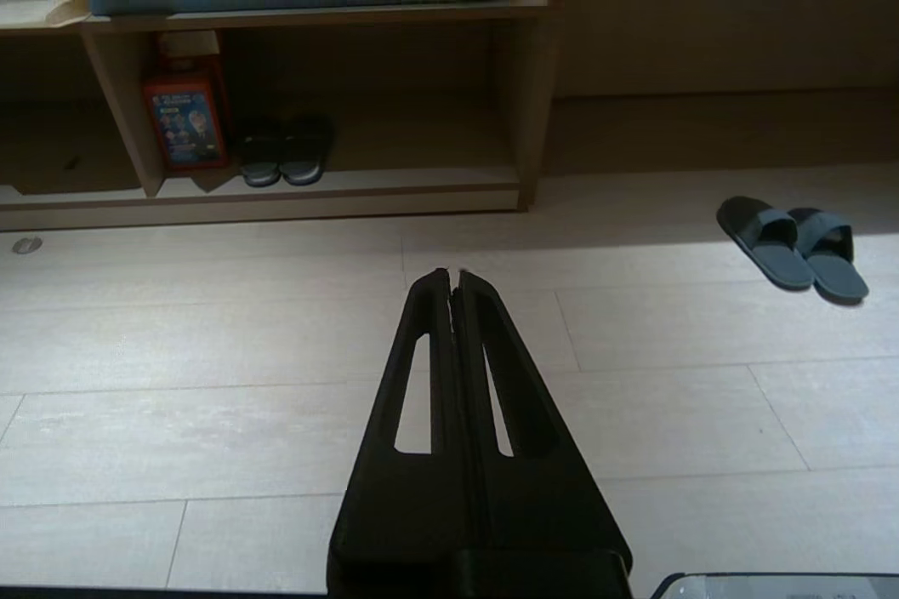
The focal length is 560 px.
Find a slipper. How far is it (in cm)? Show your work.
Pixel: (827, 243)
Edges: (805, 261), (853, 248)
Size in the image = √((853 − 805)² + (261 − 248)²) = 50 px
Real size ≈ 9.3 cm
Depth = focal length × real size / size in the image = 560 × 9.3 / 50 = 104.2 cm
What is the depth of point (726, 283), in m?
1.066
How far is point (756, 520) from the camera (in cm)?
74.3
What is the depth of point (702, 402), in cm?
87.8
